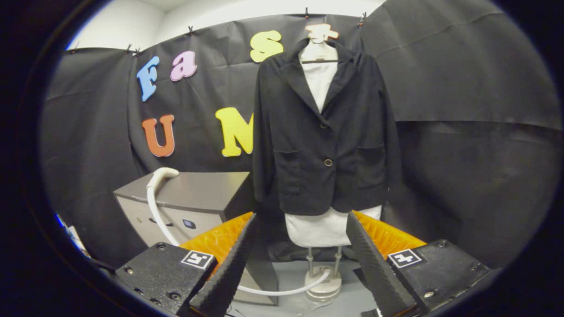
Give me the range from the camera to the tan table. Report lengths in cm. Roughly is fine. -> No tan table visible
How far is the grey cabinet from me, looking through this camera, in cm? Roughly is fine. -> 43 cm
